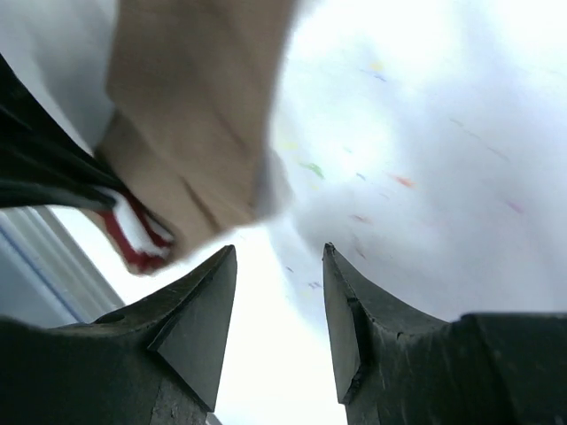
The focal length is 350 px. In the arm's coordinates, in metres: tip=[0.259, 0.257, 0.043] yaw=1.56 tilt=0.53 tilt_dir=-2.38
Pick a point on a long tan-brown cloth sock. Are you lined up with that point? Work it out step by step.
Long tan-brown cloth sock: at (193, 70)
Spot straight below the gripper: (303, 220)
Gap right in the image ≈ -0.053 m
Gap up in the image ≈ 0.067 m
Image right, in the arm's axes = (cos(yaw), sin(yaw)) = (cos(1.56), sin(1.56)) = (0.011, 1.000)
Image up, in the arm's axes = (-sin(yaw), cos(yaw)) = (-1.000, 0.011)
Move = gap right × image right + gap up × image up = -0.053 × (0.011, 1.000) + 0.067 × (-1.000, 0.011) = (-0.068, -0.052) m
Target = tip + move = (0.259, 0.257) + (-0.068, -0.052) = (0.191, 0.205) m
Distance to move = √((-0.068)² + (-0.052)²) = 0.086 m
Lined up (within 0.02 m)? 0.086 ≥ 0.02, so no
